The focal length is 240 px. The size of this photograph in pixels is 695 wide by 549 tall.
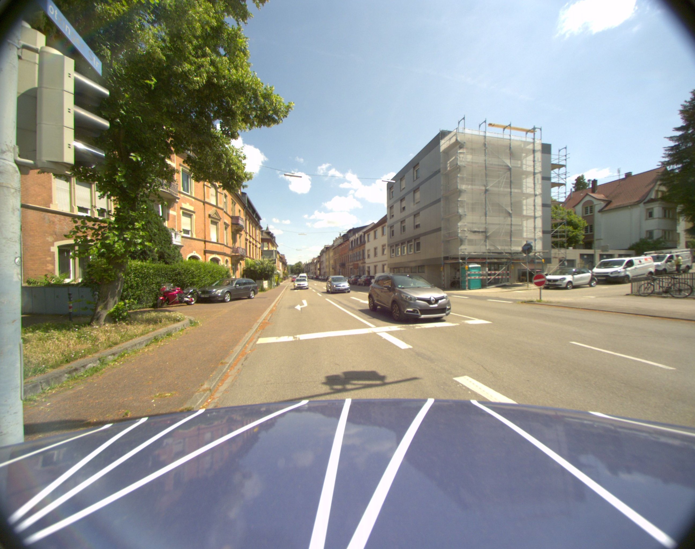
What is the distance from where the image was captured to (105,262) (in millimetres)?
10414

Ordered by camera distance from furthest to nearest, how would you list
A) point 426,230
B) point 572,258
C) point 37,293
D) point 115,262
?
point 572,258, point 426,230, point 37,293, point 115,262

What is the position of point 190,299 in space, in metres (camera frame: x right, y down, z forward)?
(-8.46, 1.21, 13.06)

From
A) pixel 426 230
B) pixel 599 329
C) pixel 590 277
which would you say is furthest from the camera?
pixel 426 230

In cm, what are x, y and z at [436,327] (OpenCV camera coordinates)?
(267, 153, 743)

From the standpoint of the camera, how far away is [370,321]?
870 centimetres

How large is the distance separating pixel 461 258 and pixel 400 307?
1710cm

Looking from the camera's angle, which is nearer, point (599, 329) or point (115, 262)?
point (115, 262)

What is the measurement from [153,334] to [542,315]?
12.3 metres

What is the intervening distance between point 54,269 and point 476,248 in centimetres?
2711

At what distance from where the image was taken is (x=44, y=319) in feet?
32.1

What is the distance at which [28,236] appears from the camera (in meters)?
10.5

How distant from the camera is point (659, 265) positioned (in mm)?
21014

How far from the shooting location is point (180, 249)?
1750cm

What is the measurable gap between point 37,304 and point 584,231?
5933 centimetres

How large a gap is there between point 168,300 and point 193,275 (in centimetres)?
263

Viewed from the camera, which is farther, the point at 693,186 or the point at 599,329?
the point at 693,186

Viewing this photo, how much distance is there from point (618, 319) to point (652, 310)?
8.64ft

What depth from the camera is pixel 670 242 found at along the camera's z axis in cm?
3347

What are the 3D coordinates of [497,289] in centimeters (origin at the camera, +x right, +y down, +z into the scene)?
(1268, 101, 2085)

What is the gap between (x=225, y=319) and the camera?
941cm

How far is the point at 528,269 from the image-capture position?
22.8m

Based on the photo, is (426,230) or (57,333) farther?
(426,230)
